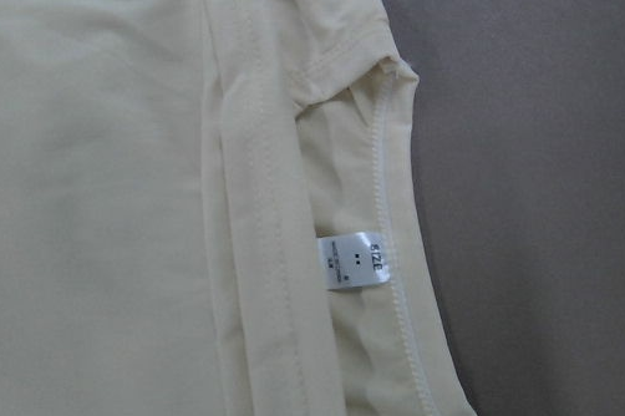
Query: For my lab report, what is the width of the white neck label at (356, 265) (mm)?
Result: Something like 23 mm.
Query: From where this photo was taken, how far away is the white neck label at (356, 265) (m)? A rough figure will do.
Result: The depth is 0.22 m.
